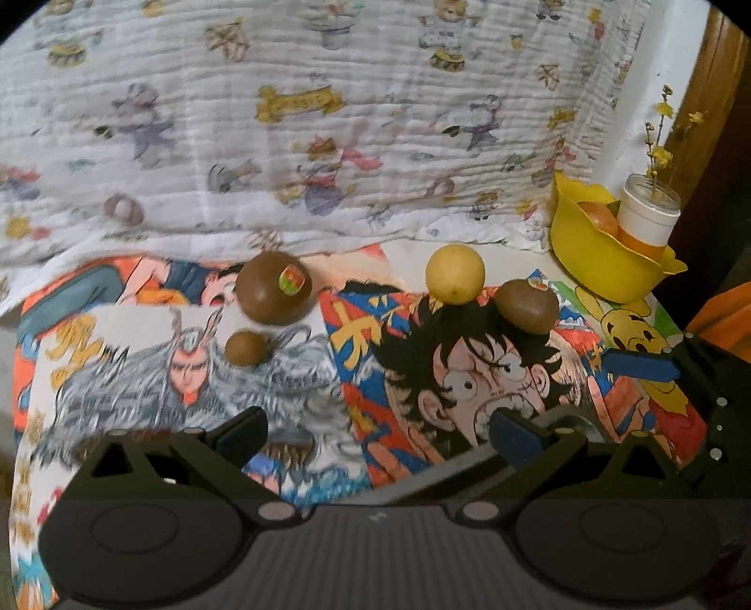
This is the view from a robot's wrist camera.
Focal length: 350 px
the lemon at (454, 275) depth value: 29.5 cm.
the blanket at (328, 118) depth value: 24.4 cm.
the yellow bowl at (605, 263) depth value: 34.3 cm.
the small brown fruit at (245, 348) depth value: 22.7 cm.
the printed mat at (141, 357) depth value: 21.2 cm.
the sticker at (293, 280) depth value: 24.7 cm.
